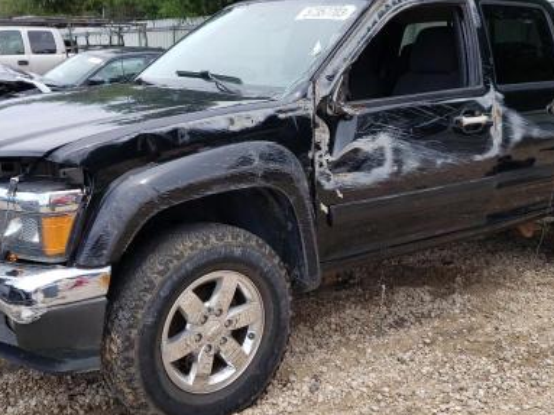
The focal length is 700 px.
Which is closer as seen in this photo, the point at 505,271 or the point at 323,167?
the point at 323,167

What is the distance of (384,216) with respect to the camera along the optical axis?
11.2 ft

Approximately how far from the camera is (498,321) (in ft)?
13.3

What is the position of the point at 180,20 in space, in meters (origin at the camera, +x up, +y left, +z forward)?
(5.69, 2.95, 21.21)

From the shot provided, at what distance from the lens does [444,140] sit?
359 cm

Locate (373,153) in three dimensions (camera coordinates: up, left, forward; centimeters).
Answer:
(25, -46, 331)

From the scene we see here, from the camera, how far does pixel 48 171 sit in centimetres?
254

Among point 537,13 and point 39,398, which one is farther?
point 537,13

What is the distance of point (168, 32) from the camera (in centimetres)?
2146

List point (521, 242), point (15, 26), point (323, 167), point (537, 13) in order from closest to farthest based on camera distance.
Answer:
point (323, 167) → point (537, 13) → point (521, 242) → point (15, 26)

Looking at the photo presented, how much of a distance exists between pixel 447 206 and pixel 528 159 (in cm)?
69

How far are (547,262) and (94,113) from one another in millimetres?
3548

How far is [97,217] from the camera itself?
8.34 ft

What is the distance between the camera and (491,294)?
4.47m

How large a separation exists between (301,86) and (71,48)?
1331cm

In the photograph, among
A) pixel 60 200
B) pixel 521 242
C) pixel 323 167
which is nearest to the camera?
pixel 60 200

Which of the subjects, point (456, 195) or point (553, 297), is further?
point (553, 297)

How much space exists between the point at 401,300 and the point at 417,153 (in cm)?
121

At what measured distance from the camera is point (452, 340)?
3.80 metres

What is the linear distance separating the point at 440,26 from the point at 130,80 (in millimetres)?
1798

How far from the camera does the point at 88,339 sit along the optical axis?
2.56 m

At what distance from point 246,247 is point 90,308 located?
68 centimetres

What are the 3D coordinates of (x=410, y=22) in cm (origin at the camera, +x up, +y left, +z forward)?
(103, -74, 387)
